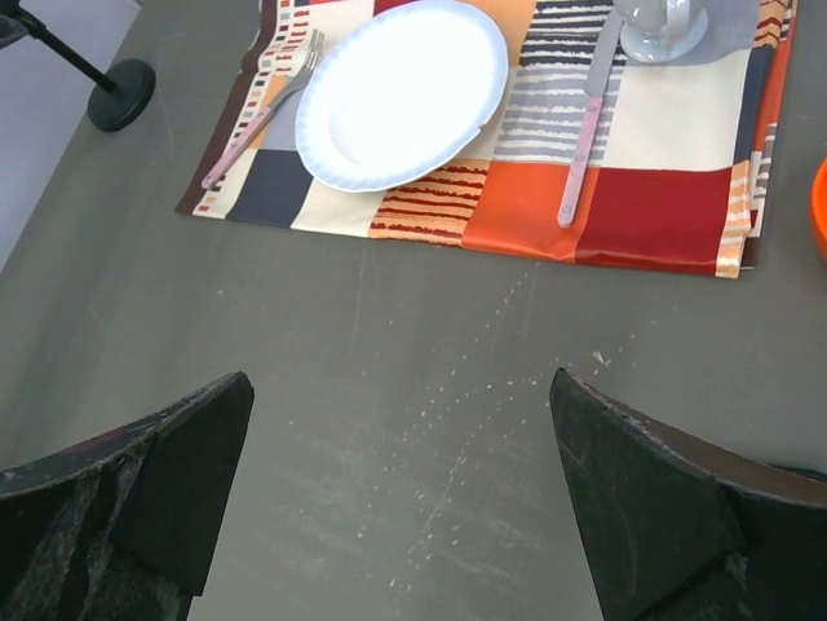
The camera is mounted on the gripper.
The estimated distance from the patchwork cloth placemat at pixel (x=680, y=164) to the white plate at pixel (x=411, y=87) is twenty-five centimetres.
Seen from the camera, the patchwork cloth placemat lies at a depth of thirty-seven centimetres.
